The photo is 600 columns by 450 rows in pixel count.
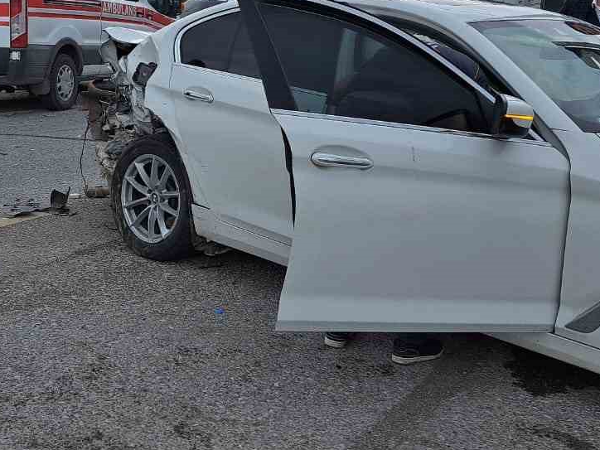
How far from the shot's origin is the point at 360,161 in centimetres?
376

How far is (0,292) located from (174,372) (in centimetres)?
129

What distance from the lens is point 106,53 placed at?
20.7 feet

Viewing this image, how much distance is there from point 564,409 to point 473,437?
19.2 inches

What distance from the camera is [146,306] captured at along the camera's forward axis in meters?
4.80

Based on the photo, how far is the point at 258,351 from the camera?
4340mm

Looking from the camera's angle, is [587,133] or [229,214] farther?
[229,214]

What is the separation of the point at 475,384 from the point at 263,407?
0.91 metres

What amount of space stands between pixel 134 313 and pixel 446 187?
173 cm

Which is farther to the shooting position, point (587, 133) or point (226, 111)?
point (226, 111)

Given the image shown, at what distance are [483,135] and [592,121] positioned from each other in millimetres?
472

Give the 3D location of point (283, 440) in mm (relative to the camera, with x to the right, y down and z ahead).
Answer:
(-61, 750, 3537)

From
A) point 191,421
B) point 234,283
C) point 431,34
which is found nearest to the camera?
point 191,421

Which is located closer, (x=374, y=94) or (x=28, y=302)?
(x=374, y=94)

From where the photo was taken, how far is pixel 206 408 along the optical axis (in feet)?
12.2

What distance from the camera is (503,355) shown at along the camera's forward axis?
4.46 metres

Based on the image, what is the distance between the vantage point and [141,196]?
18.3 feet

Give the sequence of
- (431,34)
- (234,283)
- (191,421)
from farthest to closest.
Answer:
(234,283) → (431,34) → (191,421)

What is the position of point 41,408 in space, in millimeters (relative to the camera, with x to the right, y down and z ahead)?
(-946, 668, 3615)

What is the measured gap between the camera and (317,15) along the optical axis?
13.5 feet

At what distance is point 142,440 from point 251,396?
570 millimetres

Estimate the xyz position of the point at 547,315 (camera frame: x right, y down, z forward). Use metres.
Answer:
(0.91, 0.33, 3.75)

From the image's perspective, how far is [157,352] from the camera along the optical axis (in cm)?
423
